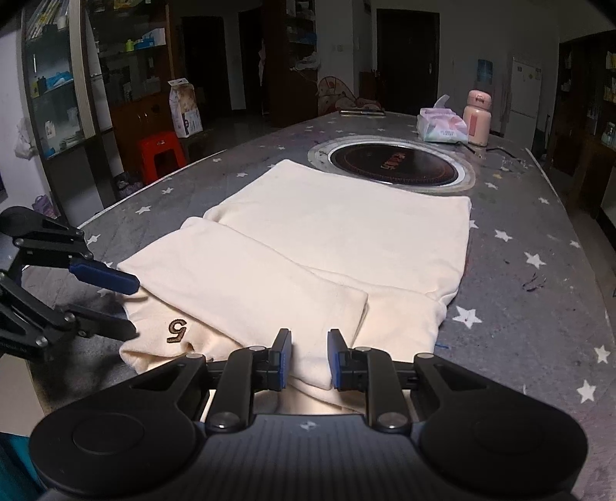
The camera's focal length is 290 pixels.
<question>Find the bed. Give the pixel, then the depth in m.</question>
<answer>I can't tell, because I don't see any bed.</answer>
<question>what depth is point column 463, row 88 at
[m]</question>
<answer>About 3.38m.</answer>
<question>Where in the image can you see a red stool?</question>
<answer>column 160, row 152</answer>
<question>Find a round black hob and give the pixel.</question>
<answer>column 393, row 164</answer>
<question>Say whether the tissue pack is located less than 1m from the camera that shot this.</question>
<answer>yes</answer>
<question>Locate a pink bottle with one point.</question>
<answer>column 476, row 118</answer>
